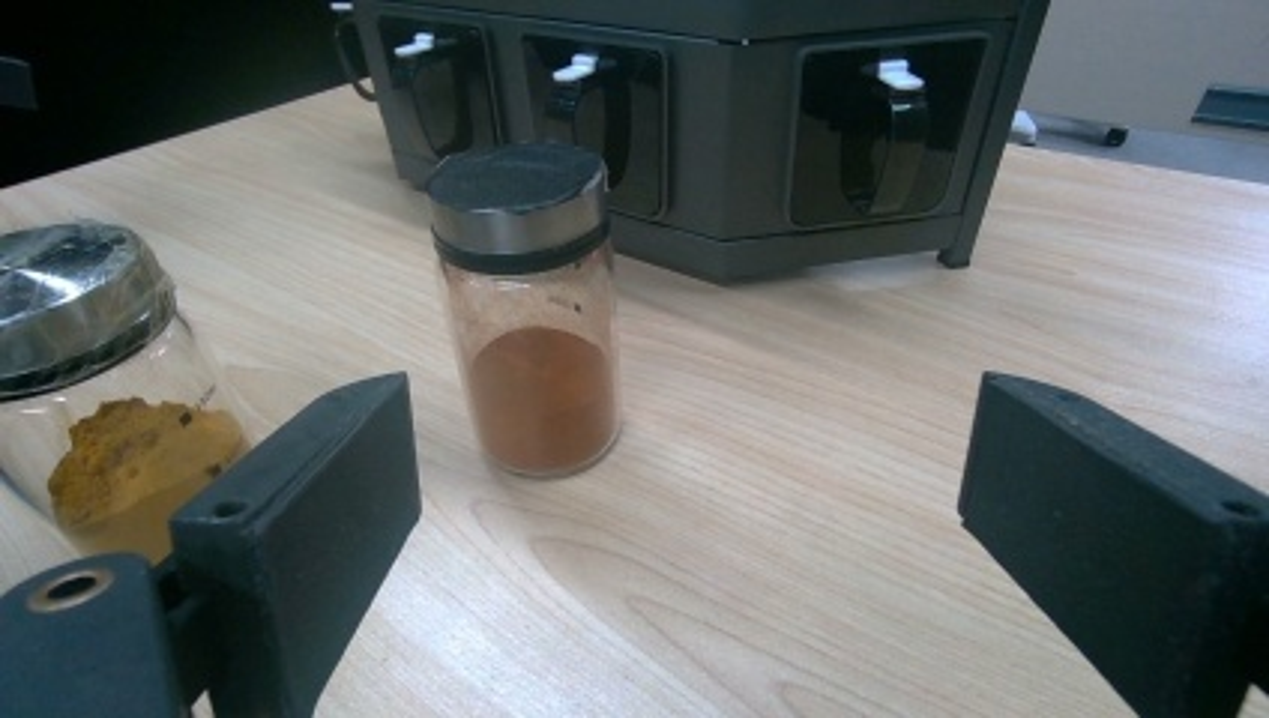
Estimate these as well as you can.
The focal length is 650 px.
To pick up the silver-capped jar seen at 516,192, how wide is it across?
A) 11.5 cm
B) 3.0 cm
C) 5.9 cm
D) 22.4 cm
C)

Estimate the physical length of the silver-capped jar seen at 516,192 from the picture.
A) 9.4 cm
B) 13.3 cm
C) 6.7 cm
B)

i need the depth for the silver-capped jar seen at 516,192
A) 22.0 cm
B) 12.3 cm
A)

